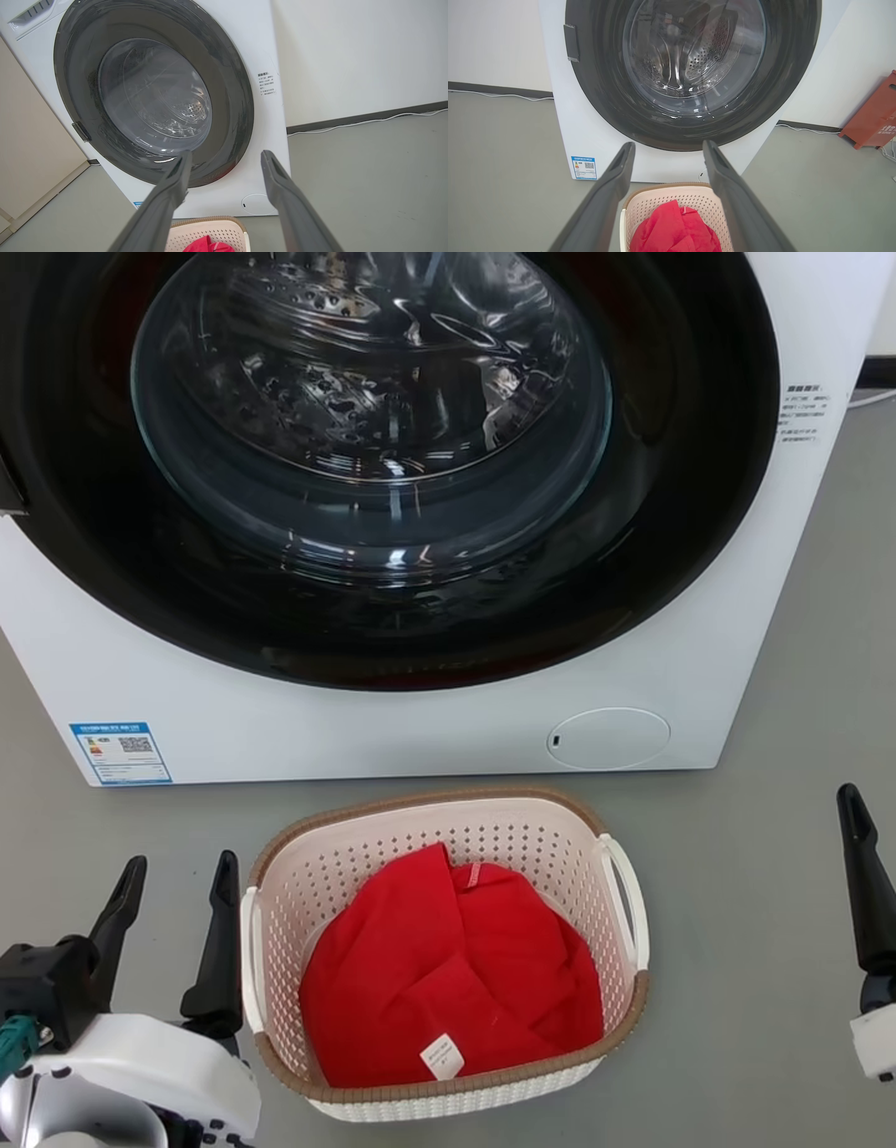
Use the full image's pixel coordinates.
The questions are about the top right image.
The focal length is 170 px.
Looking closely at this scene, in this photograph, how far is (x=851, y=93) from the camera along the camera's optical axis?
3.239 ft

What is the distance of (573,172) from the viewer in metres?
0.550

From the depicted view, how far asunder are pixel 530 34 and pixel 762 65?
933 mm

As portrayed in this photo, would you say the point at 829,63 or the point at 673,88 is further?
the point at 829,63

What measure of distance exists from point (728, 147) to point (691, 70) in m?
0.266

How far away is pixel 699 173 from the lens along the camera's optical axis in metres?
0.593

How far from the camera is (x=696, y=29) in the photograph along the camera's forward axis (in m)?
0.360

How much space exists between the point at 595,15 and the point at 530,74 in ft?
2.622

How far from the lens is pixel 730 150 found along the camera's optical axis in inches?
21.10

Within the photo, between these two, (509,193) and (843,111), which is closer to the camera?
(509,193)

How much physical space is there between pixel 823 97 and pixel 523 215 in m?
1.496

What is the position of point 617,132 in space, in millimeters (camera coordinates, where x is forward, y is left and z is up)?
(463, 147, -30)

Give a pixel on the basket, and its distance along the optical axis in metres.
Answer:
(664,201), 0.491 metres

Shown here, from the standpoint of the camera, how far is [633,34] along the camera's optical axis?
0.346m

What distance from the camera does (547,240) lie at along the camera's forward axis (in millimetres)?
425

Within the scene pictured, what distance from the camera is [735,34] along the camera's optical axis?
36.4 cm

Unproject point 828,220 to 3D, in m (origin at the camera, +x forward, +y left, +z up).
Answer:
(0.627, -0.609, -0.386)

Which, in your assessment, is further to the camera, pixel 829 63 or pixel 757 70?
pixel 829 63
